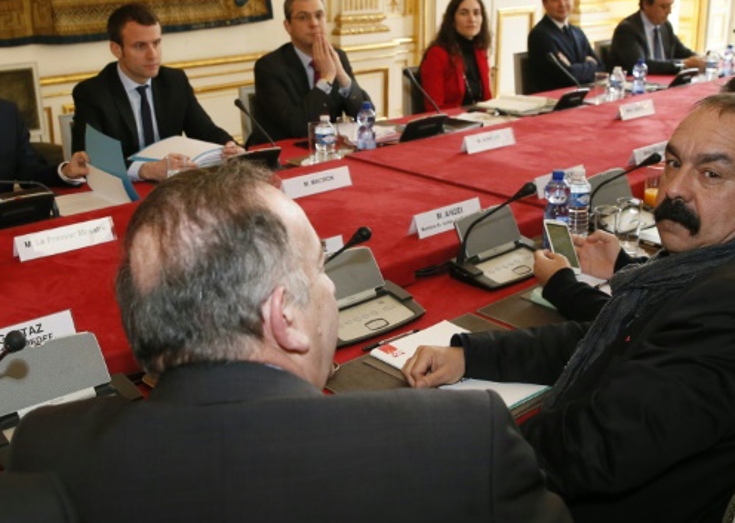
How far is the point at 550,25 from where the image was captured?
4.98m

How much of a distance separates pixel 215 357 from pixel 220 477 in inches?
5.4

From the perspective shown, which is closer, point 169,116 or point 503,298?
point 503,298

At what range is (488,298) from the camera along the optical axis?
75.5 inches

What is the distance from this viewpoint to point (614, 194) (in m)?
2.46

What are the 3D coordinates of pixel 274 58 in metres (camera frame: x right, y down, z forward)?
(-0.42, -0.92, 3.81)

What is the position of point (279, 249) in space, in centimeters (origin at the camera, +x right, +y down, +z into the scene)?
(-9, -1, 88)

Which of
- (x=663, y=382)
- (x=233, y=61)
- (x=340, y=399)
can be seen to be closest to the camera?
(x=340, y=399)

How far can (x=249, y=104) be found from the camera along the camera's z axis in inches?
149

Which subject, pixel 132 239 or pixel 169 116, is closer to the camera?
pixel 132 239

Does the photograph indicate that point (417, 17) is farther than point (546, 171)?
Yes

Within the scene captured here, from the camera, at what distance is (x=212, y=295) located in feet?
2.78

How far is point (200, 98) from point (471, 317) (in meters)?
3.95

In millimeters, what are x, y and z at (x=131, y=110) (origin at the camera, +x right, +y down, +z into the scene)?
(-927, -593, 3331)

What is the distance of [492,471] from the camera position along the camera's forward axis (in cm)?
78

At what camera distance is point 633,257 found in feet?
6.63

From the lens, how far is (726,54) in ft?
17.5

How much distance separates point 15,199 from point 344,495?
1.85 meters

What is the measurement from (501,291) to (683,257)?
25.9 inches

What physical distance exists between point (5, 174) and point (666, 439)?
2.56 metres

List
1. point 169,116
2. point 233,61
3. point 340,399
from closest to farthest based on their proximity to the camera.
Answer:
point 340,399
point 169,116
point 233,61

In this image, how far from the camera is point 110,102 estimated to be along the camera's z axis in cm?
326

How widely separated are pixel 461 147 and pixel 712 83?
2228mm
